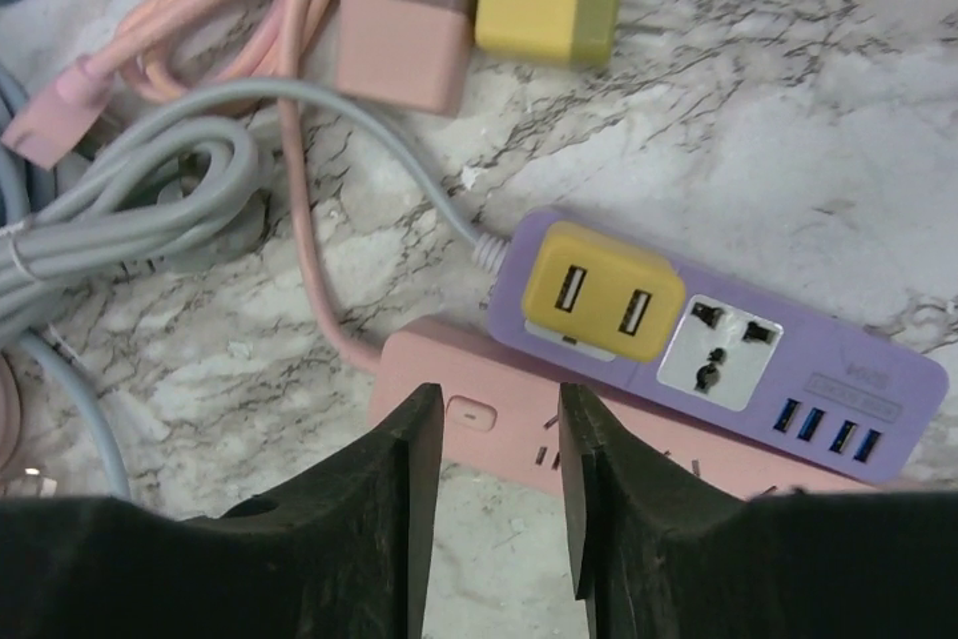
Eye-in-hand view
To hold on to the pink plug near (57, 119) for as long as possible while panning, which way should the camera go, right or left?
left
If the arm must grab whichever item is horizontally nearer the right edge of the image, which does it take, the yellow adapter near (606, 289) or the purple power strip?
the purple power strip
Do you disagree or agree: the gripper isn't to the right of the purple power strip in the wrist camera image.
agree
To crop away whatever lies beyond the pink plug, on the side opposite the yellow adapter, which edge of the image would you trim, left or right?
left
